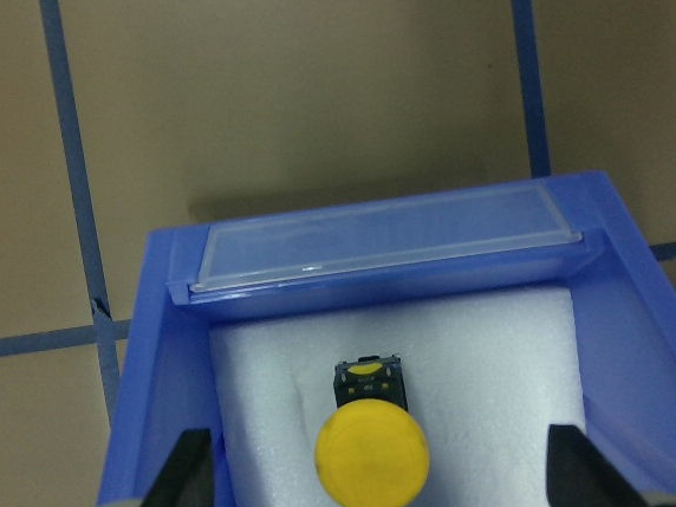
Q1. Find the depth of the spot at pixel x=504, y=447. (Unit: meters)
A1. 0.259m

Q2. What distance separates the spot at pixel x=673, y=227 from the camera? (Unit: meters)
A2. 0.282m

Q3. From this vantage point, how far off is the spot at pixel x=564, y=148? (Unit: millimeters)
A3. 279mm

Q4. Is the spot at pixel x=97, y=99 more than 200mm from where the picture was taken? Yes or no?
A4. yes

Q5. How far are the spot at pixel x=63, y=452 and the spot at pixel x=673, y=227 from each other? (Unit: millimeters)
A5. 343mm

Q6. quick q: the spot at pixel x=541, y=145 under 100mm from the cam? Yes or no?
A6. no

